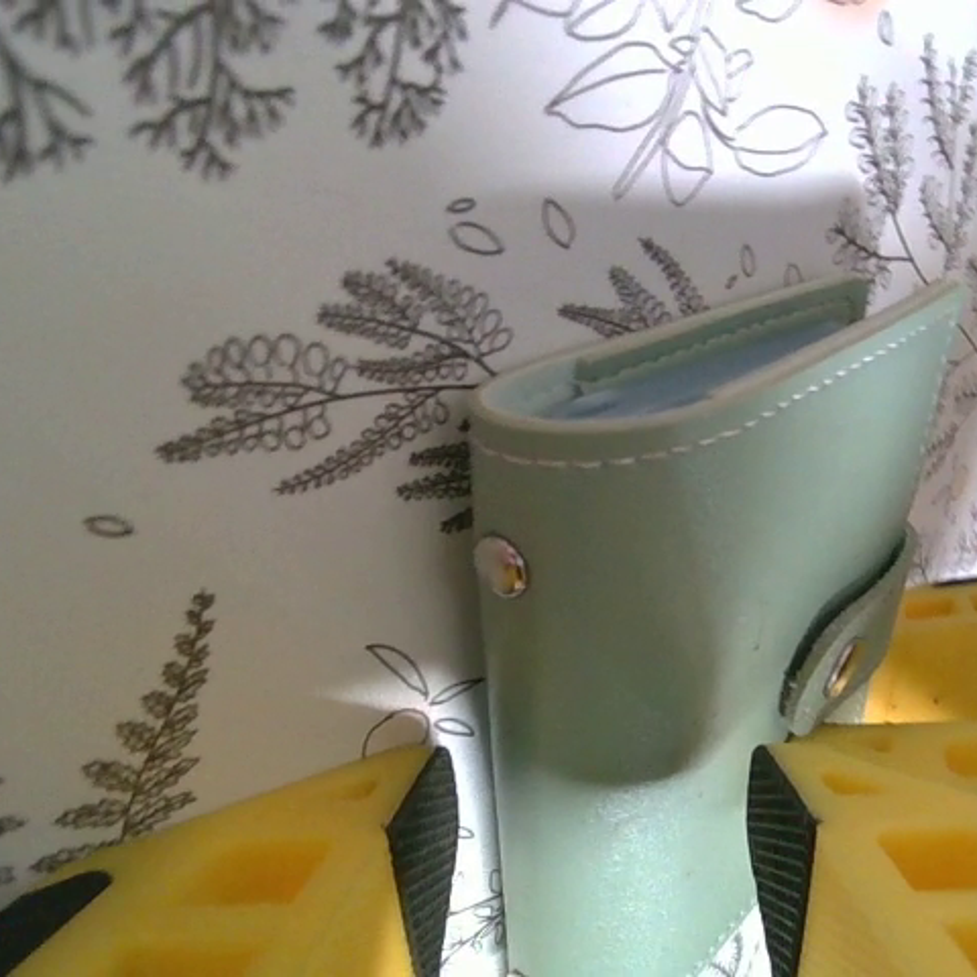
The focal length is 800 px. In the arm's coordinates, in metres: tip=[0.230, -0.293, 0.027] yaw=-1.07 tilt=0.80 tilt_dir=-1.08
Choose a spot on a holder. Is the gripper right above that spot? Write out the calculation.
Holder: pixel (682, 591)
Going straight down, the gripper lands at: (602, 779)
Error right in the picture ≈ 0.007 m
Error up in the picture ≈ 0.026 m
Picture right, in the arm's axes = (cos(yaw), sin(yaw)) = (cos(-1.07), sin(-1.07)) = (0.480, -0.877)
Picture up, in the arm's axes = (-sin(yaw), cos(yaw)) = (0.877, 0.480)
Move = error right × picture right + error up × picture up = 0.007 × (0.480, -0.877) + 0.026 × (0.877, 0.480) = (0.026, 0.006) m
New position = tip + move = (0.230, -0.293) + (0.026, 0.006) = (0.256, -0.287) m
Distance to move = √(0.026² + 0.006²) = 0.027 m
Lined up (within 0.02 m)? 0.027 ≥ 0.02, so no
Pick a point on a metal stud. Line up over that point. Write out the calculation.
Metal stud: pixel (505, 568)
Going straight down, the gripper lands at: (602, 779)
Error right in the picture ≈ -0.007 m
Error up in the picture ≈ 0.030 m
Picture right, in the arm's axes = (cos(yaw), sin(yaw)) = (cos(-1.07), sin(-1.07)) = (0.480, -0.877)
Picture up, in the arm's axes = (-sin(yaw), cos(yaw)) = (0.877, 0.480)
Move = error right × picture right + error up × picture up = -0.007 × (0.480, -0.877) + 0.030 × (0.877, 0.480) = (0.023, 0.021) m
New position = tip + move = (0.230, -0.293) + (0.023, 0.021) = (0.253, -0.272) m
Distance to move = √(0.023² + 0.021²) = 0.031 m
Lined up before the move (within 0.02 m)? 0.031 ≥ 0.02, so no
